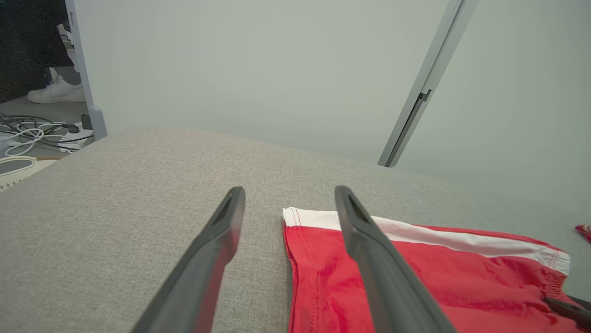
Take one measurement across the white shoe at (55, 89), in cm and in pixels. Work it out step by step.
True size ≈ 13.0 cm
Edges: (55, 78), (56, 102)
Apparent size = √((56 - 55)² + (102 - 78)²) = 24 px
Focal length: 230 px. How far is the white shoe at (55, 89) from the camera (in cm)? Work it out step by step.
Distance from the camera = focal length · true size / apparent size = 230 · 13.0 / 24 = 124.6 cm
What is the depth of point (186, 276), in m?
0.062
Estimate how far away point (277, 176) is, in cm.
33.6
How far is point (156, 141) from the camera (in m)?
0.382
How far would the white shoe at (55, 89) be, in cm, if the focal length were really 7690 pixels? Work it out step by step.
Distance from the camera = focal length · true size / apparent size = 7690 · 13.0 / 24 = 4165.4 cm
